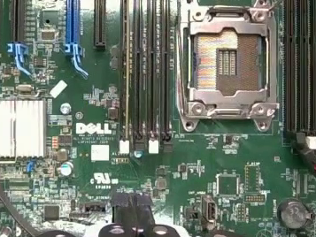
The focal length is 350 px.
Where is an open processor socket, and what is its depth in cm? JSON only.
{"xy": [227, 62], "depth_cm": 26.3}
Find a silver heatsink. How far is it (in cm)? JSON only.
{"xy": [15, 127], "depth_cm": 25.3}
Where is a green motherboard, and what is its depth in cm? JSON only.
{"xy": [98, 121], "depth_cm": 26.3}
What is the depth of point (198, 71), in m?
0.26
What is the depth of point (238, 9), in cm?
25.9
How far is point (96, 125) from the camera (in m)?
0.26
